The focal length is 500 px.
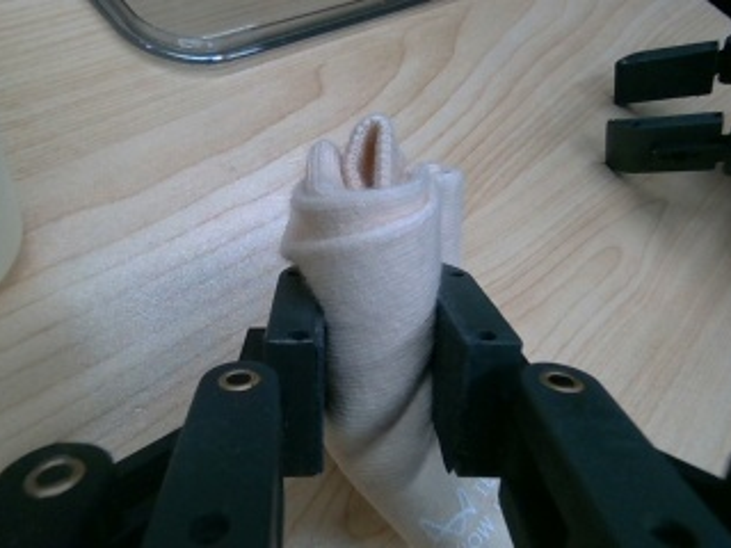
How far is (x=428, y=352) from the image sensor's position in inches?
3.57

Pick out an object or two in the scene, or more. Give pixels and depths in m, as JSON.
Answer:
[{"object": "rolled-up cloth", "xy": [375, 243], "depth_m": 0.081}]

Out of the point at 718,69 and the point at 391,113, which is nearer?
the point at 391,113

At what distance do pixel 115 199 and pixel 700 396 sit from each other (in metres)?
0.206

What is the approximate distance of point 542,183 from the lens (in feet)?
0.693

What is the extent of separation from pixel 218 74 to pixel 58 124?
0.059m

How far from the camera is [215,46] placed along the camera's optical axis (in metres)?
0.182

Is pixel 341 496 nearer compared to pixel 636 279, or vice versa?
pixel 341 496

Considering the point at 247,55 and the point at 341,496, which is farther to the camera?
the point at 247,55

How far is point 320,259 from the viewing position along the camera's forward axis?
0.274ft

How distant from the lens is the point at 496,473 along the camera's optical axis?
0.081m

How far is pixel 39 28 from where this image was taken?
15.9cm

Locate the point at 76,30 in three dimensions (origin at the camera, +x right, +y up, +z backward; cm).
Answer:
(-10.1, 8.5, -16.4)

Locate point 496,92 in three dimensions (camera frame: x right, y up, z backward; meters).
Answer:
(0.059, 0.083, -0.232)

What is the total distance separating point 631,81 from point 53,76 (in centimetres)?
25.2

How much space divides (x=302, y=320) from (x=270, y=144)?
10.6cm

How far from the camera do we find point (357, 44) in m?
0.214

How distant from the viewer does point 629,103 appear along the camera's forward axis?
10.25 inches
